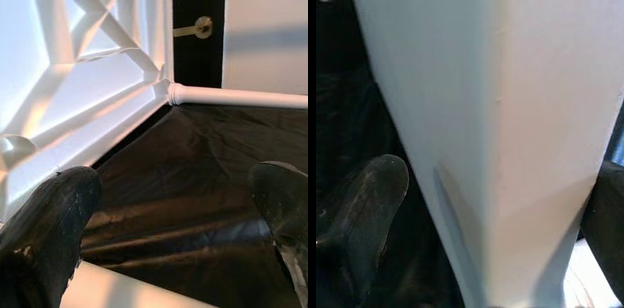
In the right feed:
The segment joining the leg at pixel (511, 142) and the point at (497, 248) has a length of 0.038 m.
The segment joining the point at (388, 222) and the point at (497, 199) has a length of 0.040 m.
The segment joining the point at (476, 137) and the point at (376, 224) has a length of 0.038 m.
The segment joining the point at (357, 282) and the point at (335, 283) has a length of 0.006 m.
The depth of the leg at pixel (511, 142) is 0.061 m.
From where the picture was taken, the point at (388, 222) is about 0.086 m away.
Judging by eye, the point at (357, 282) is 0.064 m from the camera.
The point at (335, 283) appears at a camera distance of 0.060 m.
